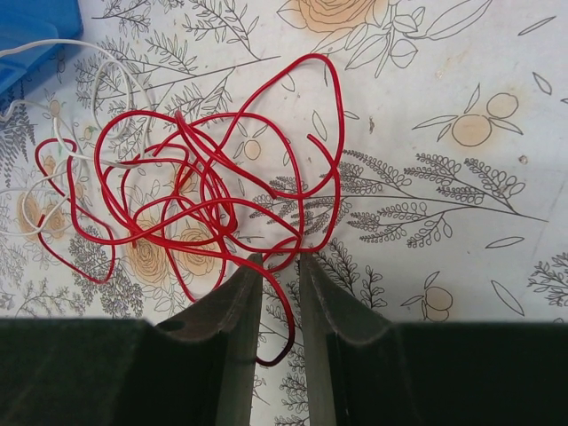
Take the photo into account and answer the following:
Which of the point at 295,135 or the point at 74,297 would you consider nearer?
the point at 295,135

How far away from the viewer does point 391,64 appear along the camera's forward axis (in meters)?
0.125

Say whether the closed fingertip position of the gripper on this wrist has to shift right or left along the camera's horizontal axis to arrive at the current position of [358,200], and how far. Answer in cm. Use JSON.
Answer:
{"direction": "right", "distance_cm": 3.0}

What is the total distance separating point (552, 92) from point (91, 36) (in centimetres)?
23.6

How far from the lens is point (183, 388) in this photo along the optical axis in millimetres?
52

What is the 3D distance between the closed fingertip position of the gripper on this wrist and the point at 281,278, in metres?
0.015

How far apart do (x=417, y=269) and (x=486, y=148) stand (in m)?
0.048

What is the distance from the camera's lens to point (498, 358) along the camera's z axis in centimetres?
3.2

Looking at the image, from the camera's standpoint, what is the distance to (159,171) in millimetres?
194

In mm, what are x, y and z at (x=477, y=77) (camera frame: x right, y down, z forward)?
(63, -45, 112)

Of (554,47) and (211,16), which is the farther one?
(211,16)

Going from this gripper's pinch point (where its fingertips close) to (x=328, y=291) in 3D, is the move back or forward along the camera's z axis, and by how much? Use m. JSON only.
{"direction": "back", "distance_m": 0.049}

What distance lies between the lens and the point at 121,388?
3.3cm

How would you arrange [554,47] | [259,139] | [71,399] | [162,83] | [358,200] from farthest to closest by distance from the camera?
[162,83] > [259,139] > [358,200] > [554,47] > [71,399]

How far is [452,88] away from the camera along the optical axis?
0.379ft

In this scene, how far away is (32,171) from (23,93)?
59 millimetres

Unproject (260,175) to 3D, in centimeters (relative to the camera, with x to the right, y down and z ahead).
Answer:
(-1.1, -1.9, 16.0)

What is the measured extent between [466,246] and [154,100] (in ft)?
0.549

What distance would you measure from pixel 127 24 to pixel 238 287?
17.4 cm

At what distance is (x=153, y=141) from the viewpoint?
7.63 inches

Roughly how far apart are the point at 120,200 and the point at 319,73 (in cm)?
14.7

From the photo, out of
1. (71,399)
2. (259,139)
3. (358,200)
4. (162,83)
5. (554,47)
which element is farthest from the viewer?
(162,83)

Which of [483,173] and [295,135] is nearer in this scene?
[483,173]

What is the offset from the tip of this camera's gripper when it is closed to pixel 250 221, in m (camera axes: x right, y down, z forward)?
(-0.015, -0.017, 0.017)

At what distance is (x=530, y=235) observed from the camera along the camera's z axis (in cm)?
11.0

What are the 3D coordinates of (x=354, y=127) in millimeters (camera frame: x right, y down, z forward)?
(27, -35, 135)

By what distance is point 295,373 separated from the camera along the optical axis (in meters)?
0.164
